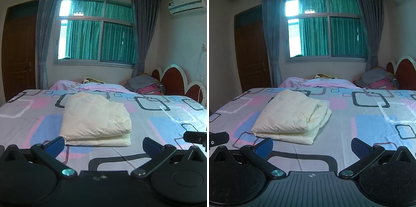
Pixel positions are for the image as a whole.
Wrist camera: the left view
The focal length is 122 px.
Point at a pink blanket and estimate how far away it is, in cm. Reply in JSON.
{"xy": [90, 86], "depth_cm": 125.4}
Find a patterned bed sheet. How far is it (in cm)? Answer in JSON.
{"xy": [163, 116], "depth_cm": 68.6}
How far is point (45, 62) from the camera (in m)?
1.870
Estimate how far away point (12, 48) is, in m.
1.644
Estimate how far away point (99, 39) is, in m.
2.118
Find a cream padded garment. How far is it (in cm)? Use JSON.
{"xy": [95, 119], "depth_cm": 43.1}
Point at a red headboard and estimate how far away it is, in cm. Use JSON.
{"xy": [174, 80], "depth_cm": 174.9}
